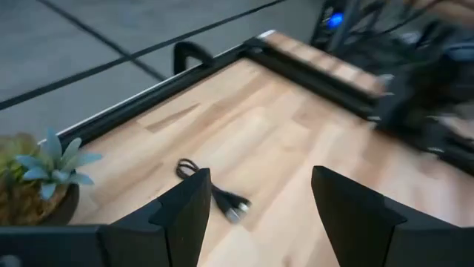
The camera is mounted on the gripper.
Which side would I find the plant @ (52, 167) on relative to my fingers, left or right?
Should be left.

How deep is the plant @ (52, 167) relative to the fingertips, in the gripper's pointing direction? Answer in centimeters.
Something like 8.3 cm.

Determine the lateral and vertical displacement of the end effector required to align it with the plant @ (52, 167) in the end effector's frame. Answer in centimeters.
Shift 16.9 cm to the left and 3.8 cm down.

